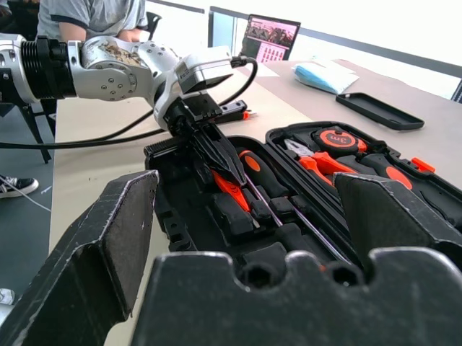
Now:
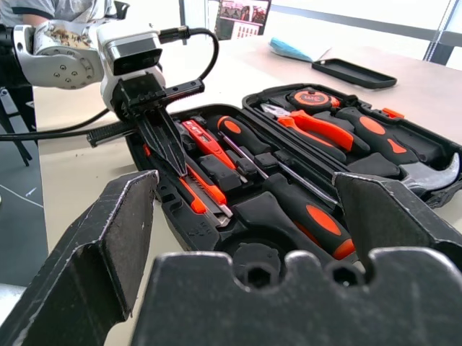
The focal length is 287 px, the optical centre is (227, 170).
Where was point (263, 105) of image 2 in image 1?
[286, 141]
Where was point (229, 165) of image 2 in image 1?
[244, 206]
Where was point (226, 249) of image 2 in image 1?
hidden
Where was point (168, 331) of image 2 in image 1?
on the gripper
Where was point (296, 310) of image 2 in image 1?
on the gripper
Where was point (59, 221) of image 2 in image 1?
hidden
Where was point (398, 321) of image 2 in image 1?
on the gripper
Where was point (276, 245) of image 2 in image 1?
hidden
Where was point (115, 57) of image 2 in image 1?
moved
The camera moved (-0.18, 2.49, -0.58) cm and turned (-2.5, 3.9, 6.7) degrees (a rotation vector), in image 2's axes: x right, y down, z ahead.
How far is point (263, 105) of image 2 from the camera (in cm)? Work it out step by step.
Same point in image 1: (286, 141)
Lens distortion: small
Corrected for the turn = (286, 141) rotated by (2.5, -3.9, -6.7) degrees = (262, 123)
Disparity in y = 123 − 105 = 18 px
Pixels from centre = 123 − 170 = -47 px
Depth = (focal length × move down − pixels from centre × move ahead) / disparity = (287 × 2.49 − (-47) × (-0.58)) / 18 = (714.63 − 27.26) / 18 = 687.37 / 18 = 38.2 cm
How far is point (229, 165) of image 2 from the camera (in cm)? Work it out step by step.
Same point in image 1: (244, 206)
Lens distortion: small
Corrected for the turn = (244, 206) rotated by (2.5, -3.9, -6.7) degrees = (228, 192)
Disparity in y = 192 − 165 = 27 px
Pixels from centre = 192 − 170 = 22 px
Depth = (focal length × move down − pixels from centre × move ahead) / disparity = (287 × 2.49 − 22 × (-0.58)) / 27 = (714.63 − (-12.76)) / 27 = 727.39 / 27 = 26.9 cm
